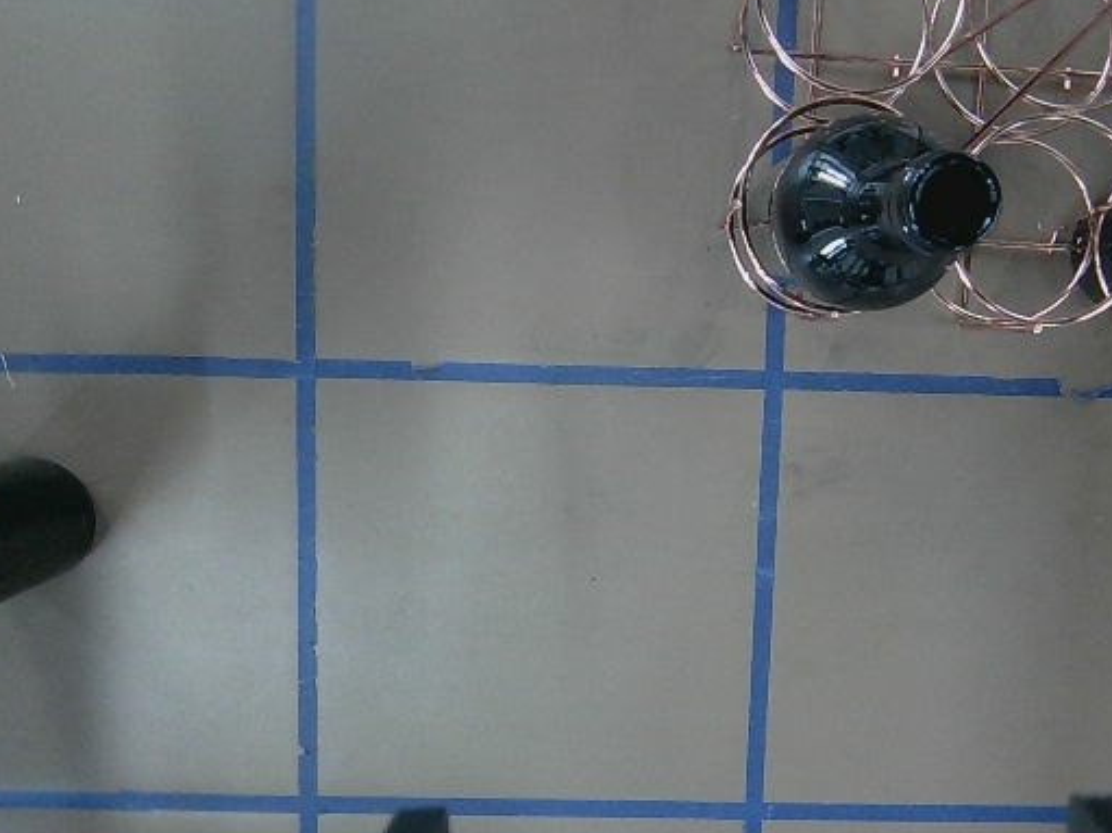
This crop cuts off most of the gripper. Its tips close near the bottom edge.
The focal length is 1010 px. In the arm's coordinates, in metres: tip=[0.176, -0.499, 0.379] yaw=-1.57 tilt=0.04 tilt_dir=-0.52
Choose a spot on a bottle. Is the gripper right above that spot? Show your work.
Bottle: pixel (854, 181)
Where the gripper would land: (687, 521)
Error right in the image ≈ 0.054 m
Error up in the image ≈ 0.141 m
Image right, in the arm's axes = (cos(yaw), sin(yaw)) = (cos(-1.57), sin(-1.57)) = (0.001, -1.000)
Image up, in the arm's axes = (-sin(yaw), cos(yaw)) = (1.000, 0.001)
Move = error right × image right + error up × image up = 0.054 × (0.001, -1.000) + 0.141 × (1.000, 0.001) = (0.141, -0.054) m
New position = tip + move = (0.176, -0.499) + (0.141, -0.054) = (0.317, -0.553) m
Distance to move = √(0.141² + (-0.054)²) = 0.151 m
Lined up (within 0.02 m)? 0.151 ≥ 0.02, so no
